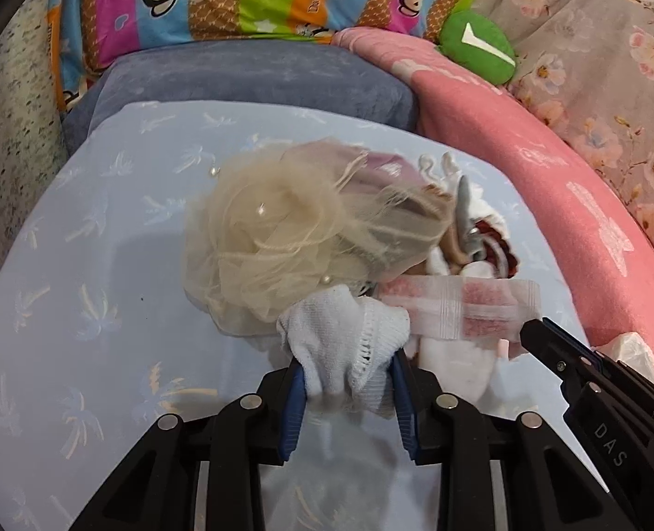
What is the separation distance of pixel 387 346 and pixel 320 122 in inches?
12.96

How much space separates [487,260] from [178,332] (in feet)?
0.719

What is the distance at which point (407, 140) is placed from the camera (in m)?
0.371

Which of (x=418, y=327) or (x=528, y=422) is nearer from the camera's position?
(x=528, y=422)

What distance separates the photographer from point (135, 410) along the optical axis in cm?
12.8

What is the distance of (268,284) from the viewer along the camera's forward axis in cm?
13.9

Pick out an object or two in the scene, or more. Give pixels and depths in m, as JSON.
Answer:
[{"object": "white sock", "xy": [345, 334], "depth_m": 0.099}]

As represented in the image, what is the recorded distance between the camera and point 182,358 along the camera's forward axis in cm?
15.5

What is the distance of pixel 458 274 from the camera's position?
0.180m

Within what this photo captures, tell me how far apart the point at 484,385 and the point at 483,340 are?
3.2cm

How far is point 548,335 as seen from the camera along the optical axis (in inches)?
4.62

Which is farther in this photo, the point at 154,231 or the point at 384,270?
the point at 154,231

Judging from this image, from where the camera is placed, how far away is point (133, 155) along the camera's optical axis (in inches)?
9.82

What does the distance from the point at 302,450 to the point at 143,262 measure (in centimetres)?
17.1

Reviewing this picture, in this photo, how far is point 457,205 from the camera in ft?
0.680

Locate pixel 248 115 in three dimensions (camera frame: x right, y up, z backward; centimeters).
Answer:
(-10.5, 19.4, -32.6)

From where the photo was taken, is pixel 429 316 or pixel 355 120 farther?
pixel 355 120

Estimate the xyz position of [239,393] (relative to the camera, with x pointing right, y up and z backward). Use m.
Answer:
(-0.053, -0.075, -0.152)
